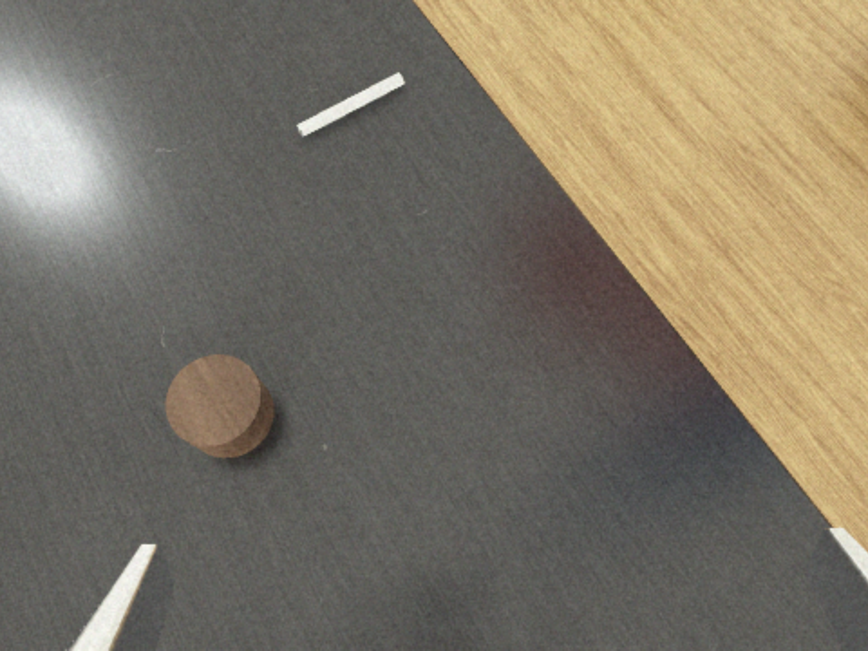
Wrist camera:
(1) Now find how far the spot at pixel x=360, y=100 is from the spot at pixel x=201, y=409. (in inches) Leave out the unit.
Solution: 6.5
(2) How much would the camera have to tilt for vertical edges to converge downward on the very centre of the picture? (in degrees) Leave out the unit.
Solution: 21
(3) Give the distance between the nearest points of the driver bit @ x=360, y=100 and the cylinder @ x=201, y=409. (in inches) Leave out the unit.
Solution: 4.7
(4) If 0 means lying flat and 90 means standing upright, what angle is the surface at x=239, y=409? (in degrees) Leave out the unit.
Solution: 0
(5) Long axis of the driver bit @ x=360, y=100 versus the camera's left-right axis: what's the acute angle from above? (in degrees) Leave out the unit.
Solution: 33
